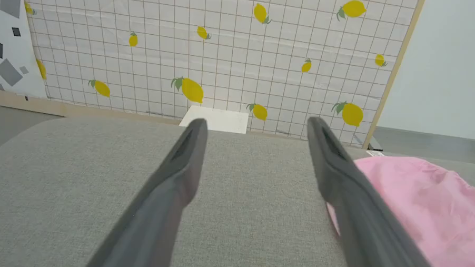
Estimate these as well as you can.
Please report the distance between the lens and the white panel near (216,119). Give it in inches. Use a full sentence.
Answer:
Along the camera's viewing axis, the white panel near (216,119) is 34.7 inches out.
